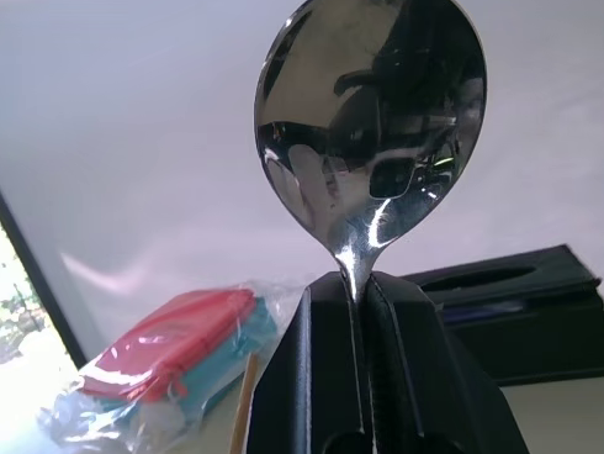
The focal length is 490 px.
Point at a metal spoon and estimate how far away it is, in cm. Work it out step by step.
Position in the image: (372, 89)
Opposite edges: (286, 206), (452, 1)
Size in the image = √((452 − 286)² + (206 − 1)²) = 264 px
Actual size ≈ 5.2 cm
Distance from the camera = focal length × actual size / size in the image = 490 × 5.2 / 264 = 9.7 cm
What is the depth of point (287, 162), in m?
0.104
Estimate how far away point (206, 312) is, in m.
0.656
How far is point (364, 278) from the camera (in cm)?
10.1
